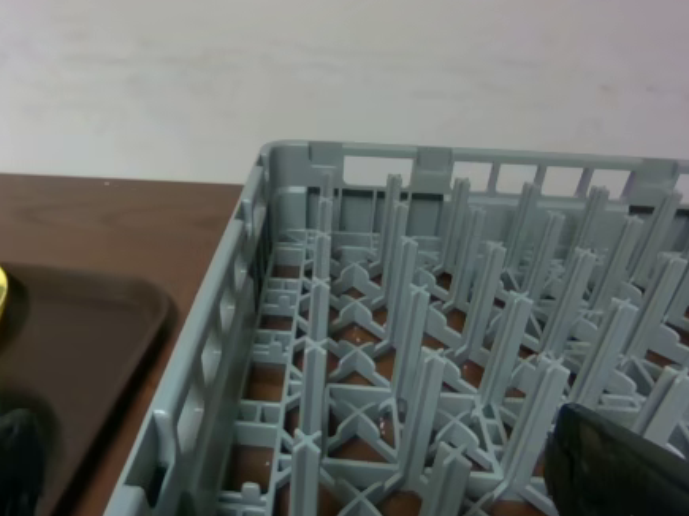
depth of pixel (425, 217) Somewhere near 477 millimeters.
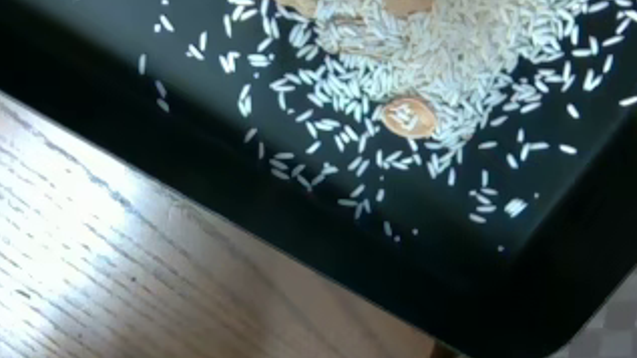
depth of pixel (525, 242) Somewhere near 253 millimeters.
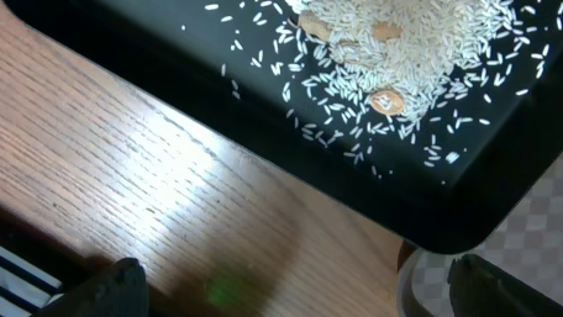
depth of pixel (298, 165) Somewhere near 212 millimeters.
